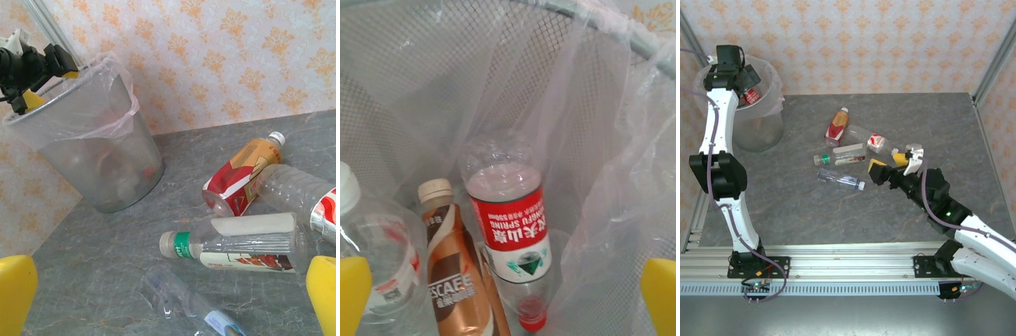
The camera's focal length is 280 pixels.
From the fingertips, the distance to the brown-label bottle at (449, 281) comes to 164 millimeters.
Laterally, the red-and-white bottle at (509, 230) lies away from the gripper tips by 3 millimeters right.
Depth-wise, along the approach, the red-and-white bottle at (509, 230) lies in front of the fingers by 106 millimeters.
